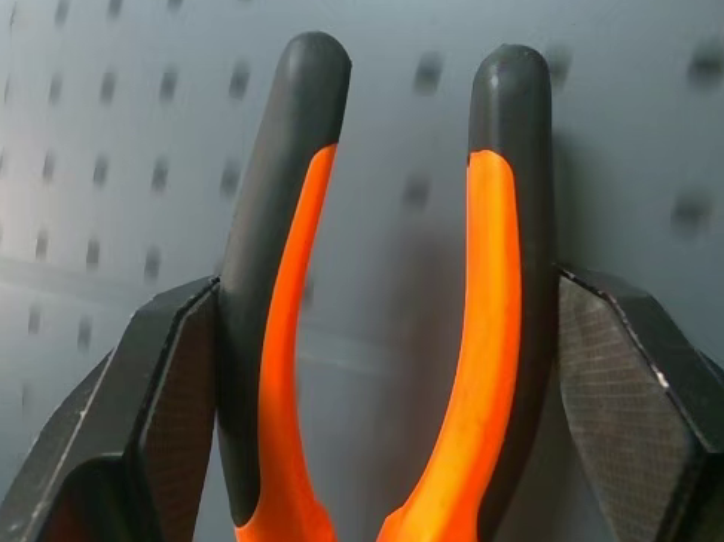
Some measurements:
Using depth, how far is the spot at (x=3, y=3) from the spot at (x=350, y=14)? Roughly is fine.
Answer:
roughly 0.12 meters
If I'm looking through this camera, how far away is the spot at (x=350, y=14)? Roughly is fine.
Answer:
Depth: 0.13 meters.
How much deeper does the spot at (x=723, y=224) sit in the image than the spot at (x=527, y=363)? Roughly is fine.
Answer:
Looks like 0.02 meters.
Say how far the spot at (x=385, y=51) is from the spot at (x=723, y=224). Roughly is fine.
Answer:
About 0.08 meters, straight-line.
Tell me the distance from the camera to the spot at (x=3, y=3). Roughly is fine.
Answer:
It's 0.17 meters away.
